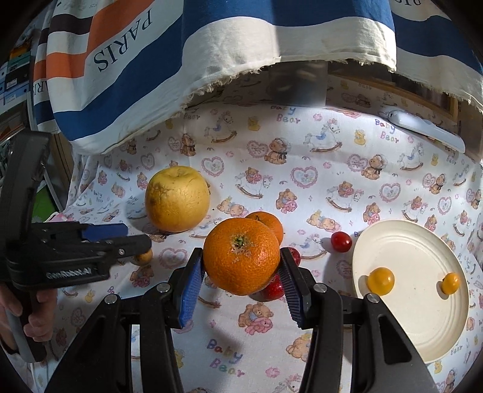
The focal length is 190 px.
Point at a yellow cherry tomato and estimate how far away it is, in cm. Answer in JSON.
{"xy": [379, 283], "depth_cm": 12.6}
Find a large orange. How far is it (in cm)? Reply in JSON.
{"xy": [240, 250], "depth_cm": 9.9}
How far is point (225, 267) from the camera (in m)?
0.10
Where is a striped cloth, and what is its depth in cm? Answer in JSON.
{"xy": [153, 63], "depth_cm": 15.0}
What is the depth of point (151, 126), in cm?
19.1
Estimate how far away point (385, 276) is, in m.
0.13
